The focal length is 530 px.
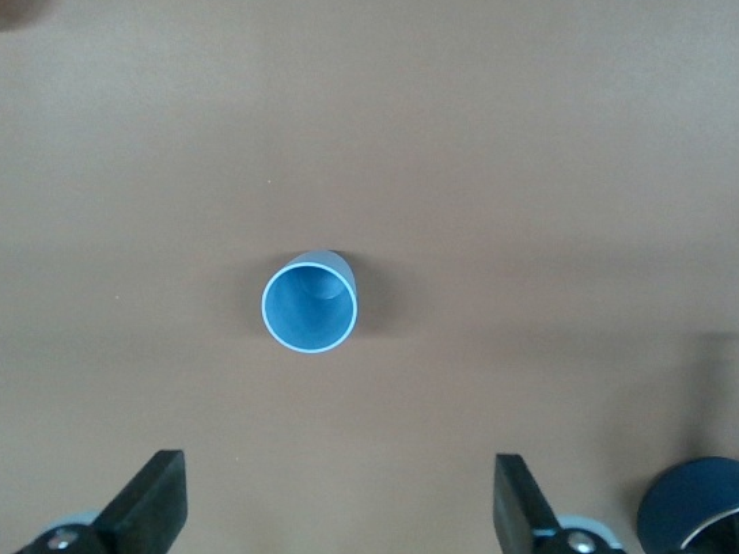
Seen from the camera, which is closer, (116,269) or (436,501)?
(116,269)

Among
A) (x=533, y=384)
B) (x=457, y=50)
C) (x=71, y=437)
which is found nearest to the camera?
(x=457, y=50)

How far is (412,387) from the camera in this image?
1.851 feet

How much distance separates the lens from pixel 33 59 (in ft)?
1.60

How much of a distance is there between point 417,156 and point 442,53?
95 mm

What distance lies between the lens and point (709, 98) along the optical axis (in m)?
0.48

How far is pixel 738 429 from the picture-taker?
56.5cm

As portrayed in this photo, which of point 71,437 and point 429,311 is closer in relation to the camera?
point 429,311

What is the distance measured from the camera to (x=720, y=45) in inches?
18.26

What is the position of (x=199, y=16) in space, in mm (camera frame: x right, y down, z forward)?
(-154, -235, 474)

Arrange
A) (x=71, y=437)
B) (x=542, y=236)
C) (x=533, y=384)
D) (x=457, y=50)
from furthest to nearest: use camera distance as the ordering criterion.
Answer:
(x=71, y=437) > (x=533, y=384) > (x=542, y=236) > (x=457, y=50)

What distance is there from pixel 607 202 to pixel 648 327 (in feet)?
0.46

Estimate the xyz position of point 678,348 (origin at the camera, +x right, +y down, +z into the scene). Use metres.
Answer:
(0.324, 0.075, 0.542)

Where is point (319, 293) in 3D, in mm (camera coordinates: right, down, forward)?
(-50, 17, 534)

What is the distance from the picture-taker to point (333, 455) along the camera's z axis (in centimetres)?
59.0

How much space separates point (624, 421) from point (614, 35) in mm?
394

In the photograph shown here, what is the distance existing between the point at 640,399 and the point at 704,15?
0.38 meters

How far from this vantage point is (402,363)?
0.56 m

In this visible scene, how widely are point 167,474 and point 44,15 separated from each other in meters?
0.51

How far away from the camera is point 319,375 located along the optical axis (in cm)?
56.4

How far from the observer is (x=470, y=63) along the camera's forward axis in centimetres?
47.6

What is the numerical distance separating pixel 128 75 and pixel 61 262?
0.663ft

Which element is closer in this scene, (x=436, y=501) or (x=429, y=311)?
(x=429, y=311)
